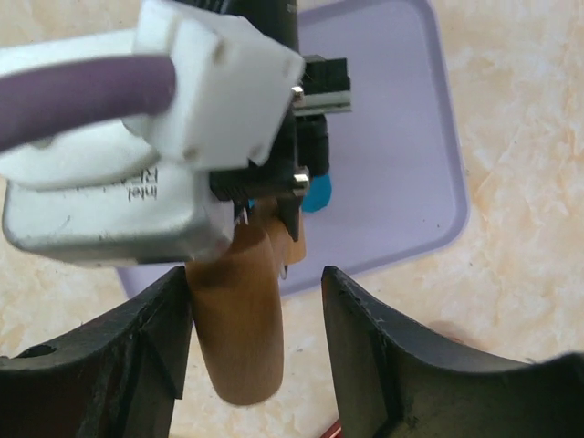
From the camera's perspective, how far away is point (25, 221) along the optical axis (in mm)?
70

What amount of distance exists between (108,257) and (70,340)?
0.065ft

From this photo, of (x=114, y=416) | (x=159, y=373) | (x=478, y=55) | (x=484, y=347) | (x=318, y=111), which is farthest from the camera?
(x=484, y=347)

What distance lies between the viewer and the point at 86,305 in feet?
1.101

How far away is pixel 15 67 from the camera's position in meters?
0.076

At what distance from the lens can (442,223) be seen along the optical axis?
365mm

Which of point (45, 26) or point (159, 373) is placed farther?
point (45, 26)

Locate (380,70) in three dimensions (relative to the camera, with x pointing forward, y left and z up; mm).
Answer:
(329, -72, 122)

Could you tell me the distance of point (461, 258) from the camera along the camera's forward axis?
378 mm

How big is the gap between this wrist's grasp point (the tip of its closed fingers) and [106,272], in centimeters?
23.7

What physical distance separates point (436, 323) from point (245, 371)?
30.6 centimetres

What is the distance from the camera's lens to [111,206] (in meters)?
0.069

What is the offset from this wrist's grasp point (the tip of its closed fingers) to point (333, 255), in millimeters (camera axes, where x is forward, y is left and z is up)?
(209, -50, -12)

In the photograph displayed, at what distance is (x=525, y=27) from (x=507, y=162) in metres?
0.112

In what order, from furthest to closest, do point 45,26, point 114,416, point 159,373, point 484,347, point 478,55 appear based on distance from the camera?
point 484,347 > point 478,55 > point 45,26 > point 159,373 > point 114,416

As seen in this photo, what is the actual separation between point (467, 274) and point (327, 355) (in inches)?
6.06

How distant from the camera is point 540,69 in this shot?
0.349 metres

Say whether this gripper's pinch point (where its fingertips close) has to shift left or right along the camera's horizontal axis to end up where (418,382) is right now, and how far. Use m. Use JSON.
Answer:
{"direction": "right", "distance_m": 0.032}

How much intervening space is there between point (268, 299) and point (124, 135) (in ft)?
0.249

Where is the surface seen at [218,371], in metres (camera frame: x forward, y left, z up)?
(0.132, 0.025, -0.052)

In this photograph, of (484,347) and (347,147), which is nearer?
(347,147)

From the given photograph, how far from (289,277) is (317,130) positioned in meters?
0.247

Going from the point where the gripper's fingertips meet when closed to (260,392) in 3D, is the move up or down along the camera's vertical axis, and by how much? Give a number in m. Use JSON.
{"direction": "down", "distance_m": 0.039}

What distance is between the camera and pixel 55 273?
0.326m

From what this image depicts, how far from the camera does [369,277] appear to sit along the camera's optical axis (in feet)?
1.211

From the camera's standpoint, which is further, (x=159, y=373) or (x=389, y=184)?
(x=389, y=184)

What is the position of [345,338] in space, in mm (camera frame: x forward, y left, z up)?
(107, -14, -32)
